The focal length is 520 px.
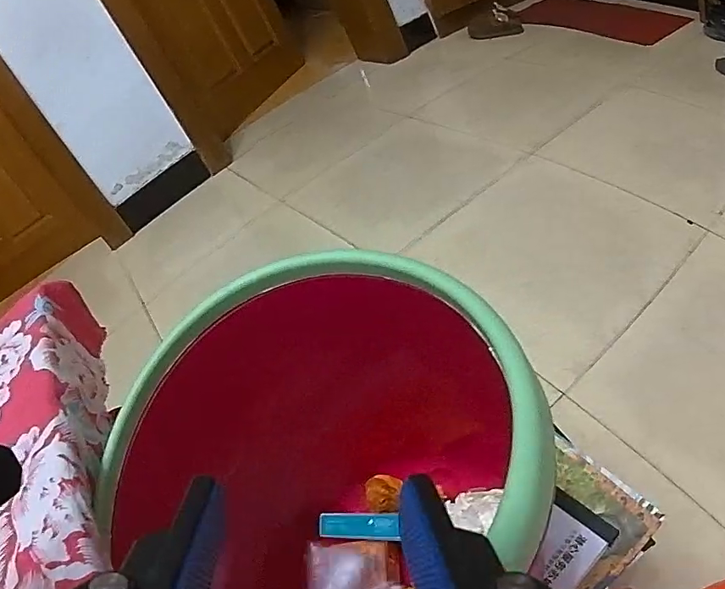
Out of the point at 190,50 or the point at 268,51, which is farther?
the point at 268,51

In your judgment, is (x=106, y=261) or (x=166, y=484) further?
(x=106, y=261)

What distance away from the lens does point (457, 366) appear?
11.40 inches

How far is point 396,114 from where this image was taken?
165.5cm

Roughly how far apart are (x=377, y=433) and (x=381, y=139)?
51.74 inches

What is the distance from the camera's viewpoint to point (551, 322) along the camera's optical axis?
0.870m

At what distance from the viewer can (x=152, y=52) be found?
4.953 feet

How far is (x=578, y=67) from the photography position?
5.008 ft

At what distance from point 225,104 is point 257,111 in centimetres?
16.6

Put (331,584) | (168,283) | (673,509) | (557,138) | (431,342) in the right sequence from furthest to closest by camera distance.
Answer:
1. (168,283)
2. (557,138)
3. (673,509)
4. (331,584)
5. (431,342)

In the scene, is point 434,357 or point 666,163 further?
point 666,163

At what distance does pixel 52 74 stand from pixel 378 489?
1.621 m

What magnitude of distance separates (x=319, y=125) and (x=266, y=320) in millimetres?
1618

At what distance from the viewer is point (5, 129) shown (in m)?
1.478

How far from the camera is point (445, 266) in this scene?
1059mm

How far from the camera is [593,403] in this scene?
73.1 cm

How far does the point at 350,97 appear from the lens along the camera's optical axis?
189.3 cm

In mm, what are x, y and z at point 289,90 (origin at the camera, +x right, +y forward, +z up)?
(-310, 2213, 927)

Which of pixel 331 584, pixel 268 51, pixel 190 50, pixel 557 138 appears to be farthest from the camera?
pixel 268 51

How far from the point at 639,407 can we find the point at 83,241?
194.1 centimetres

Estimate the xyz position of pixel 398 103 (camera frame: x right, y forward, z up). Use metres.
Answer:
(0.133, 1.715, 0.661)

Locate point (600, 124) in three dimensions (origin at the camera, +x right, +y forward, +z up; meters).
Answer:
(0.644, 1.248, 0.468)

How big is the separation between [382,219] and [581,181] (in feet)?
1.594
